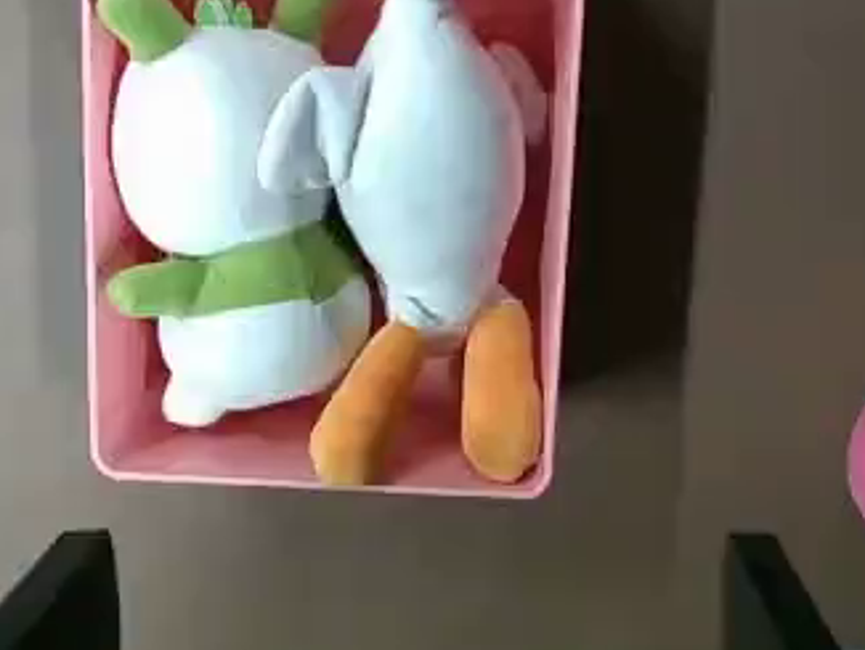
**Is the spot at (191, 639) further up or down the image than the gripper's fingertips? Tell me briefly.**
In the image, the spot at (191, 639) appears further down.

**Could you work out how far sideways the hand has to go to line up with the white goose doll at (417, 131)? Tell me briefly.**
2.5 cm left or so.

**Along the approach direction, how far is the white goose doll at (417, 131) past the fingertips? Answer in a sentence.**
That'd be 35.8 cm.

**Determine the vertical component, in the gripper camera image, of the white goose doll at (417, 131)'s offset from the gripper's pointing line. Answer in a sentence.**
Nudge it 3.9 cm up.

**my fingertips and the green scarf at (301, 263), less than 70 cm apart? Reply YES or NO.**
YES.

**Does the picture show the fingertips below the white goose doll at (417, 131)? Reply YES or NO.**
YES.

